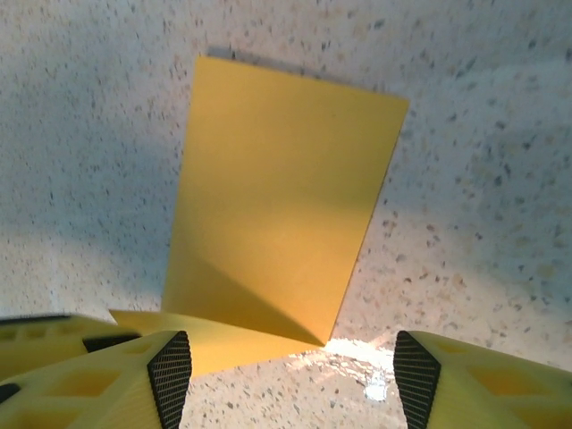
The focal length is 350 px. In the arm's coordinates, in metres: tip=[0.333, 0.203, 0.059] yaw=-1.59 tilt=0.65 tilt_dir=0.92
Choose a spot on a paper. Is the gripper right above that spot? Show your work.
Paper: pixel (287, 158)
Going straight down, the gripper lands at: (358, 296)
Gap right in the image ≈ -0.030 m
Gap up in the image ≈ 0.053 m
Image right, in the arm's axes = (cos(yaw), sin(yaw)) = (cos(-1.59), sin(-1.59)) = (-0.019, -1.000)
Image up, in the arm's axes = (-sin(yaw), cos(yaw)) = (1.000, -0.019)
Move = gap right × image right + gap up × image up = -0.030 × (-0.019, -1.000) + 0.053 × (1.000, -0.019) = (0.054, 0.029) m
Target = tip + move = (0.333, 0.203) + (0.054, 0.029) = (0.387, 0.232) m
Distance to move = √(0.054² + 0.029²) = 0.061 m
Lined up (within 0.02 m)? 0.061 ≥ 0.02, so no
